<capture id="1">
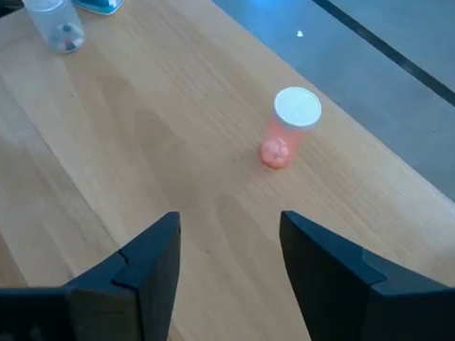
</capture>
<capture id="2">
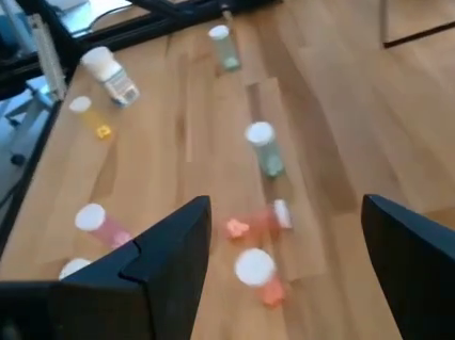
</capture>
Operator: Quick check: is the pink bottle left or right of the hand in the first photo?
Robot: right
